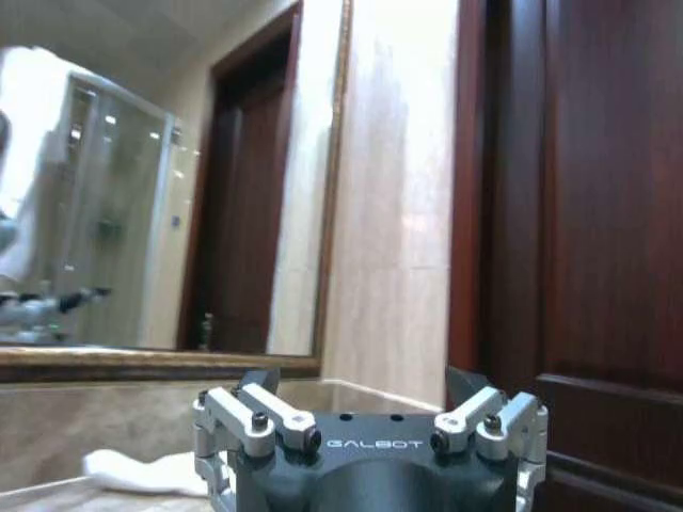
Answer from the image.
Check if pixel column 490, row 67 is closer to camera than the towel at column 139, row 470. No.
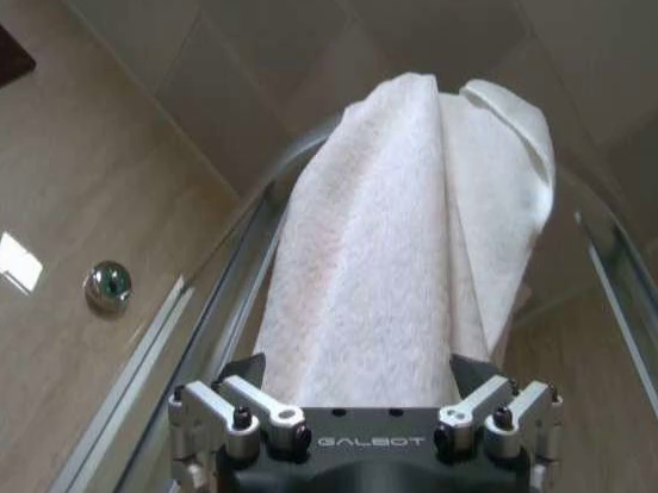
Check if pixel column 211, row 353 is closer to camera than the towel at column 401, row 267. No.
